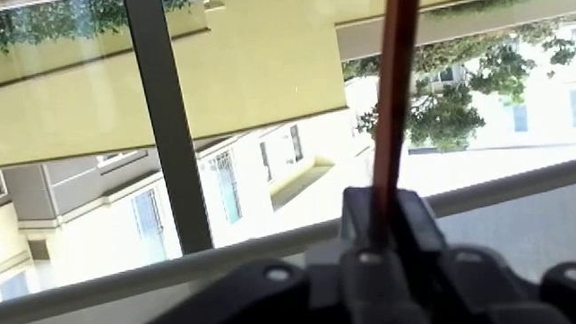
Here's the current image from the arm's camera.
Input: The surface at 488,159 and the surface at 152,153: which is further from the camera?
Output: My answer is the surface at 488,159.
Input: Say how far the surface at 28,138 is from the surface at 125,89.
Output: Just about 0.165 m.
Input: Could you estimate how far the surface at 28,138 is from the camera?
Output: Depth: 0.979 m.
